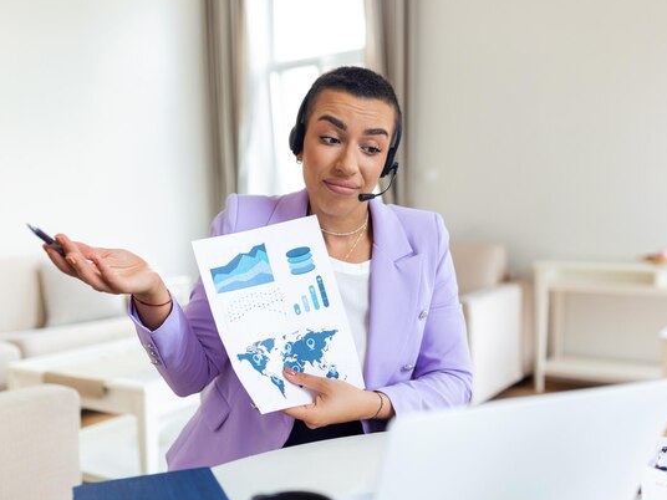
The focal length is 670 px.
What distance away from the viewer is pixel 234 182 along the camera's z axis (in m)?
5.69

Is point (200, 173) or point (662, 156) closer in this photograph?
point (662, 156)

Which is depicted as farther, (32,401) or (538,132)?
(538,132)

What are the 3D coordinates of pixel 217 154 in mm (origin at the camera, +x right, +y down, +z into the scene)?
(-992, -812, 5777)

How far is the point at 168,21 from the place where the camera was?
5473 mm

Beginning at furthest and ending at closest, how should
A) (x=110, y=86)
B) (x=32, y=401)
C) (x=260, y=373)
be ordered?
(x=110, y=86), (x=32, y=401), (x=260, y=373)

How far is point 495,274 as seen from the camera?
13.7ft

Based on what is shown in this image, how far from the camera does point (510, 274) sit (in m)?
4.50

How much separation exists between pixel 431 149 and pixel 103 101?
2.38 meters

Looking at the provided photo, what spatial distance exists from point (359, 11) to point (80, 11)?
6.56 ft

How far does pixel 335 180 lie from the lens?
1.08 metres

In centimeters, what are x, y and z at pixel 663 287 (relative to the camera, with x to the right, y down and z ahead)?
(176, 20, 355)

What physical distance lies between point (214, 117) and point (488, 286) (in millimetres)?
2917

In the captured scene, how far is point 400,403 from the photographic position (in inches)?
41.8

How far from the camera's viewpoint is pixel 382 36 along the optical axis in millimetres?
4762

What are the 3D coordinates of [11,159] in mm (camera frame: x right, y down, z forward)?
(-2028, -569, 4299)

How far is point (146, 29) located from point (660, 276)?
4.06 metres

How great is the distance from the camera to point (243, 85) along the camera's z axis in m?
5.58

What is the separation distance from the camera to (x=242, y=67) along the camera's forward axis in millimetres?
5552

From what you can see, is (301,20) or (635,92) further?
(301,20)

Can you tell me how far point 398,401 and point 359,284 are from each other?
223 mm

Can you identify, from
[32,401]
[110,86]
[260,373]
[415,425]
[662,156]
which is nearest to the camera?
[415,425]

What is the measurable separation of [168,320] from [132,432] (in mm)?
2242
